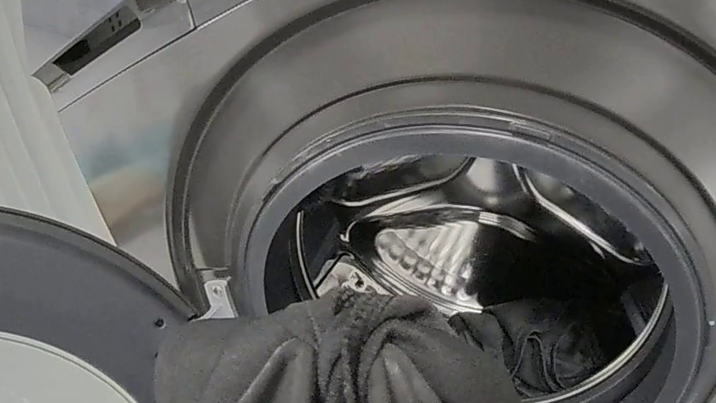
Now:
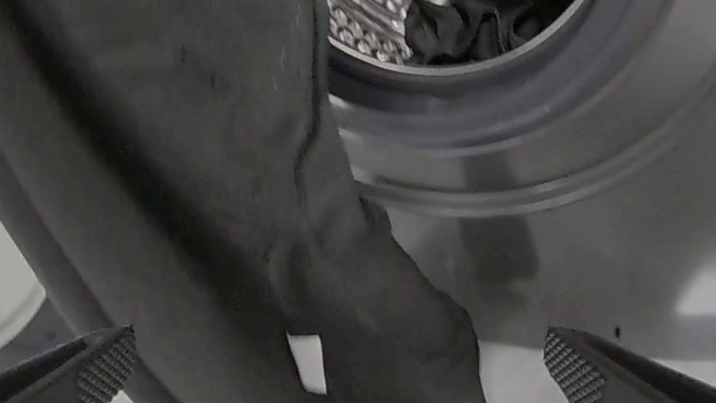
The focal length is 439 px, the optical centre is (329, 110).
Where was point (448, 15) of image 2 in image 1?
[492, 331]
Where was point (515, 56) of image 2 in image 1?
[566, 399]
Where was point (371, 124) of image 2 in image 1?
out of view
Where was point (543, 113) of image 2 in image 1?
out of view
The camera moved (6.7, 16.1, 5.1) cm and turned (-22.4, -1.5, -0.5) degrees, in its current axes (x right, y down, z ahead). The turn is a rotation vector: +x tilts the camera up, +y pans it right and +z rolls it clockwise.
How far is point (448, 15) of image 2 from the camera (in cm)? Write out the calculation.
Same point in image 1: (492, 331)
Lens distortion: too large to triangulate
Estimated depth ~ 42.9 cm
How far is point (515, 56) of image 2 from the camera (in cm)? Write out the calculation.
Same point in image 1: (566, 399)
Lens distortion: too large to triangulate
Estimated depth ~ 32.2 cm
